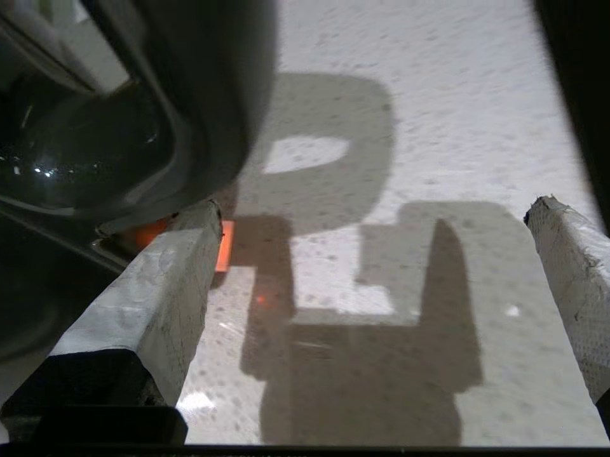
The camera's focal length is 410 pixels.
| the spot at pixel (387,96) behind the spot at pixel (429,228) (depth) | 1.1 in |
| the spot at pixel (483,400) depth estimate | 5.9 in |
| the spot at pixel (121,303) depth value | 3.4 in |
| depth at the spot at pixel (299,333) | 6.6 in |
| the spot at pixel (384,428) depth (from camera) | 5.9 in |
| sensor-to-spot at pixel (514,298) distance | 6.4 in |
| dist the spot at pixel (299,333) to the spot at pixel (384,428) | 1.9 in |
